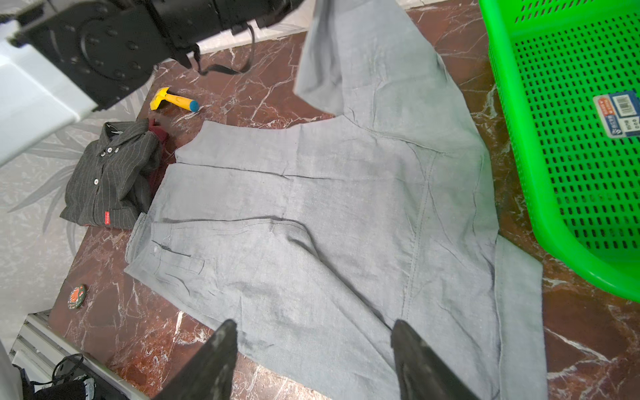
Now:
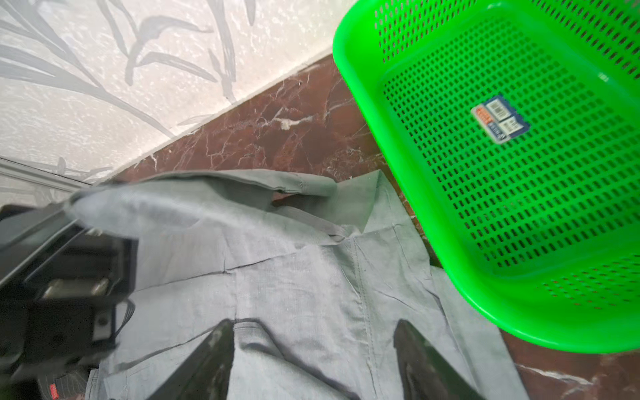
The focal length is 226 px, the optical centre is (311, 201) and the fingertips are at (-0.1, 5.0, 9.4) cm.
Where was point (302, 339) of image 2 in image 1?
[341, 254]
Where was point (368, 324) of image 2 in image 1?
[415, 261]
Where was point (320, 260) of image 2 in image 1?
[386, 193]
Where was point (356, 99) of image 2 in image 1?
[495, 43]
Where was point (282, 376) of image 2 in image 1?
[318, 274]
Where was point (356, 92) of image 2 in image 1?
[497, 36]
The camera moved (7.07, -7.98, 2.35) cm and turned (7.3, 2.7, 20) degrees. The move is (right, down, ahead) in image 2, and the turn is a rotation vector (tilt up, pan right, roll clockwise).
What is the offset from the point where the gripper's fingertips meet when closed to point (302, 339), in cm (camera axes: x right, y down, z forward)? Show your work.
In image 1: (341, 254)
Lens distortion: small, but non-square pixels can throw off triangulation
Depth by eye ≈ 29.6 cm
Right of the camera ≈ -1.2 cm
Down from the camera ≈ 16.9 cm
Offset = (right, down, depth) - fingertips = (-1.2, 16.9, 29.6) - (-0.1, 5.0, 9.4) = (-1.1, 11.9, 20.2) cm
Between the fingers? no
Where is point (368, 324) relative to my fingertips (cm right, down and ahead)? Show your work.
In image 1: (415, 261)
Lens distortion: small
Corrected for the turn = (415, 261) rotated by (-7.3, -2.7, -20) degrees = (425, 252)
Shift in y = 252 - 324 = -72 px
Pixels from centre = 252 - 201 = 51 px
Depth = (focal length * move down - pixels from centre * move ahead) / shift = (226 * (-7.98) - 51 * 2.35) / (-72) = (-1803.48 - 119.85) / (-72) = -1923.33 / (-72) = 26.7 cm
Right of the camera ≈ 6.8 cm
Down from the camera ≈ 13.7 cm
Offset = (right, down, depth) - fingertips = (6.8, 13.7, 26.7) - (-0.1, 5.0, 9.4) = (6.9, 8.7, 17.3) cm
Between the fingers? no
